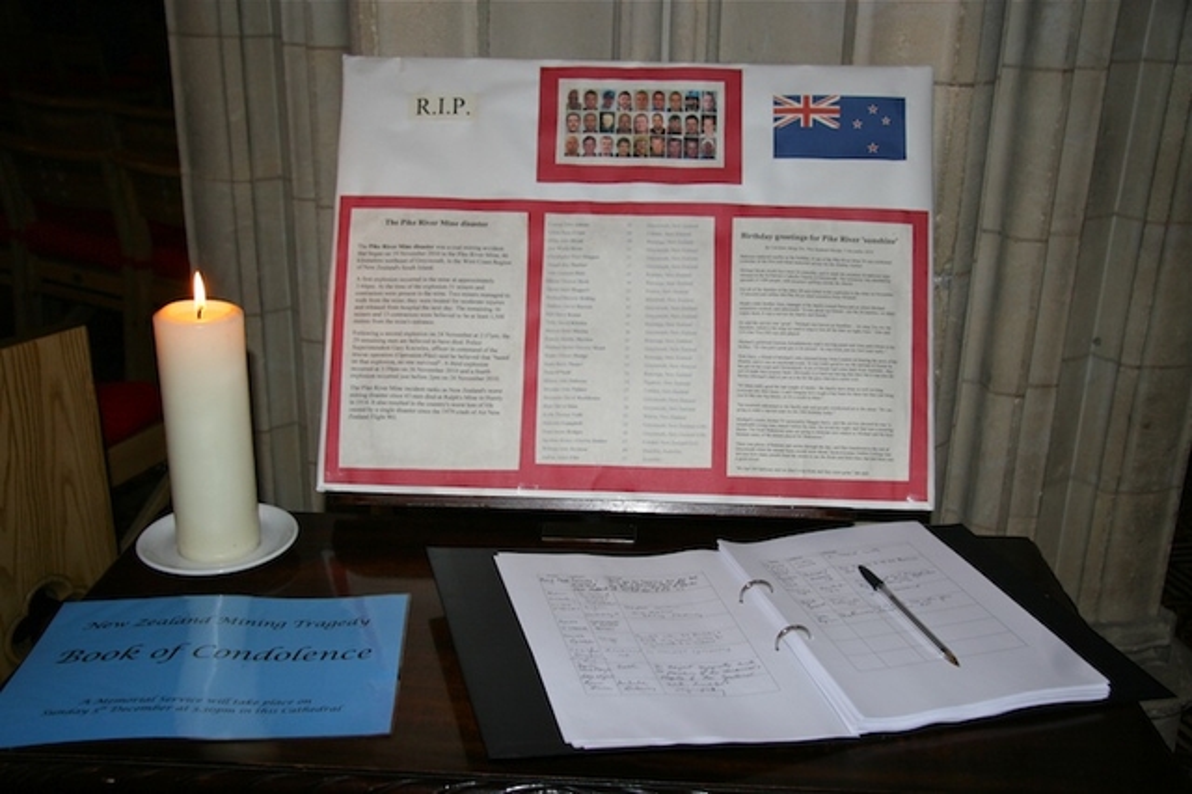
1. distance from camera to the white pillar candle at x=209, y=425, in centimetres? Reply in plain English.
Measured from the camera, the white pillar candle at x=209, y=425 is 160 centimetres away.
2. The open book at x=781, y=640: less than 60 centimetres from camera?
No.
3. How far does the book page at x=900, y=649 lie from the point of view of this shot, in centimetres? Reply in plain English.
From the viewpoint of this photo, the book page at x=900, y=649 is 147 centimetres away.
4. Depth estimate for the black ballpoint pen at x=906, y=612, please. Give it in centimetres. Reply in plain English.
The distance between the lens and the black ballpoint pen at x=906, y=612 is 151 centimetres.
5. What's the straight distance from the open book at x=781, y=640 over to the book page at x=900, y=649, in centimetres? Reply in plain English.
From the open book at x=781, y=640 to the book page at x=900, y=649 it is 10 centimetres.
